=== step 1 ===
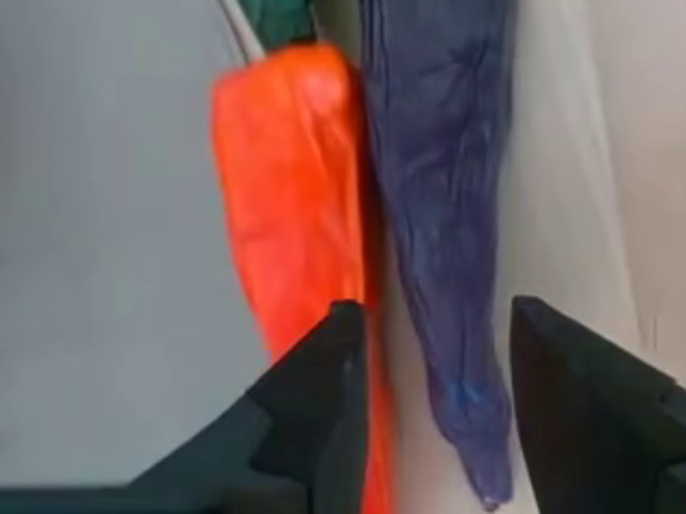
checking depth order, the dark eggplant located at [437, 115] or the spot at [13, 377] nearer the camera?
the dark eggplant located at [437, 115]
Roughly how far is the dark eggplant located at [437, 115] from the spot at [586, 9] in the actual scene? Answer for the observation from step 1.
roughly 0.049 metres
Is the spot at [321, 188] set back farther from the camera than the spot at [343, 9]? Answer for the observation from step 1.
no
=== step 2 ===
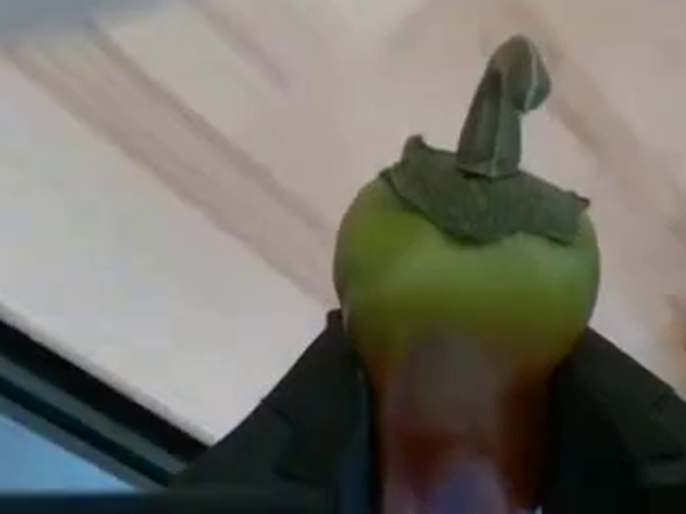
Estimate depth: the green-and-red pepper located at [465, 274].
roughly 0.079 metres
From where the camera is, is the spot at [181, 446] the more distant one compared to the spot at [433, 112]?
yes
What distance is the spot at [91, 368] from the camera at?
roughly 0.246 metres
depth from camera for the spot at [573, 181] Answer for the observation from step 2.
roughly 0.237 metres
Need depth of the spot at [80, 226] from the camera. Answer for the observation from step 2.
roughly 0.223 metres
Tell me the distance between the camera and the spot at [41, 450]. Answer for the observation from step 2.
roughly 0.256 metres
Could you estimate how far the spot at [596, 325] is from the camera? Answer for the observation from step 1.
roughly 0.163 metres
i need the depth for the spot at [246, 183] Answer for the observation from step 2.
roughly 0.224 metres
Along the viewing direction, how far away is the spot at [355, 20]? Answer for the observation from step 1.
roughly 0.178 metres
